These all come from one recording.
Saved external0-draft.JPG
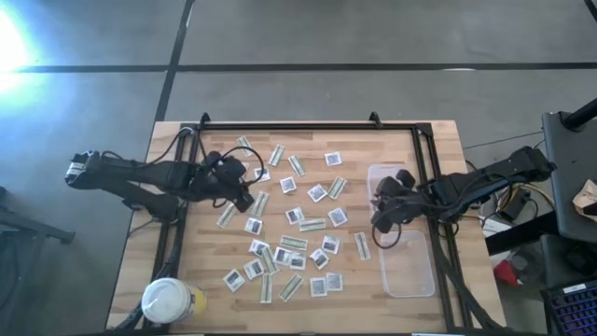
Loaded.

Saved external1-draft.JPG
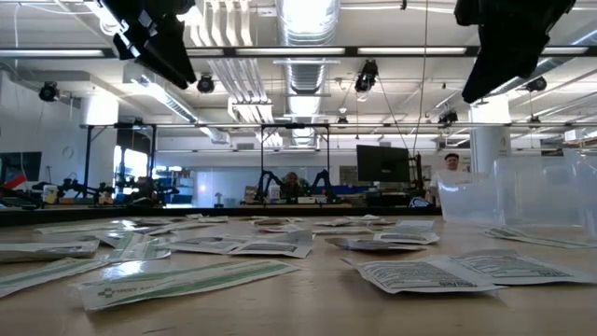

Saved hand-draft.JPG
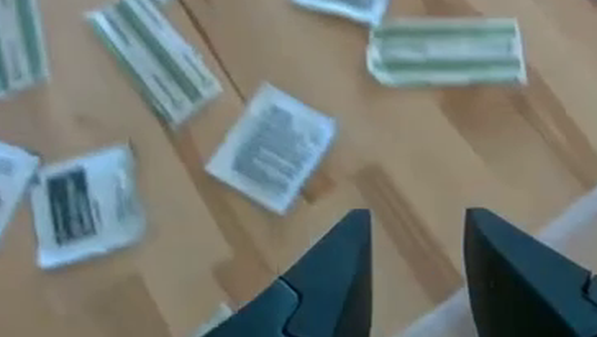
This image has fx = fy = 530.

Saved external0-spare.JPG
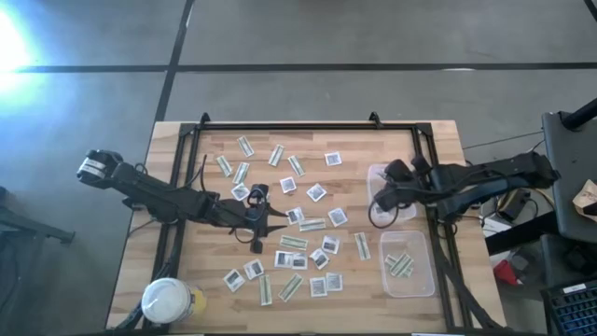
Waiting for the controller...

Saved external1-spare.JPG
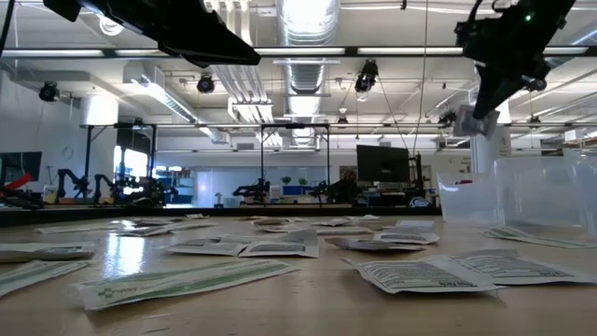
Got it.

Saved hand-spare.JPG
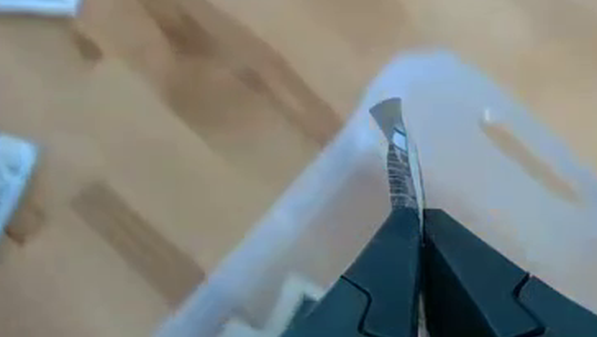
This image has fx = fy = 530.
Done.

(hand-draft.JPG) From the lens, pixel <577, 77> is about 279 millimeters away.
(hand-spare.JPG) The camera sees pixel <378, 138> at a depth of 275 millimeters.
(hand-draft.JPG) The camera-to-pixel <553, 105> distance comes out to 276 millimeters.
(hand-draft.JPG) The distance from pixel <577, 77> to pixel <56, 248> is 289 millimeters.
